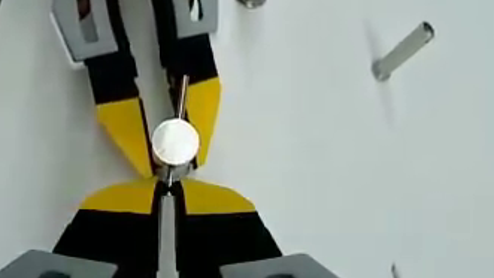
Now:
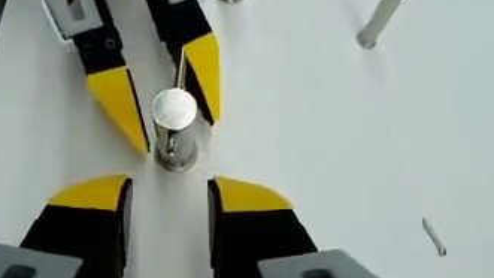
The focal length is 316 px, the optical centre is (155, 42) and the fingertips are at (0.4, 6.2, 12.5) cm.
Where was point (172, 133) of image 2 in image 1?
[172, 166]
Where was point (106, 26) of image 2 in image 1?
[121, 51]
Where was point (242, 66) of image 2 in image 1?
[253, 77]
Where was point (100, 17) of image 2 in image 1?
[115, 39]
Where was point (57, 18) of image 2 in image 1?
[66, 34]
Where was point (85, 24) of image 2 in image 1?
[98, 48]
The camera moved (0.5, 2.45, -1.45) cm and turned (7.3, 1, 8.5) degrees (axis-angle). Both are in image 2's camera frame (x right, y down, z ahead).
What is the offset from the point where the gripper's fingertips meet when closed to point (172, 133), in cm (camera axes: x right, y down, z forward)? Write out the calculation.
In image 1: (172, 166)
Lens distortion: small
With the camera's turn undone = (172, 166) rotated by (-7.3, -1, -8.5) degrees = (190, 211)
Disparity in y = 211 - 133 = 78 px
Pixels from centre = 211 - 42 = 169 px
Depth = (focal length · move down - pixels from centre · move ahead) / disparity = (316 · 2.45 - 169 · (-1.45)) / 78 = (774.2 - (-245.05)) / 78 = 1019.25 / 78 = 13.1 cm
Right of the camera = (x - centre x) · depth / focal length = (172 - 155) · 13.1 / 316 = 0.7 cm
Down from the camera = (y - centre y) · depth / focal length = (133 - 42) · 13.1 / 316 = 3.8 cm
Offset = (right, down, depth) - fingertips = (0.7, 3.8, 13.1) - (0.4, 6.2, 12.5) = (0.3, -2.4, 0.6) cm
Between the fingers? no
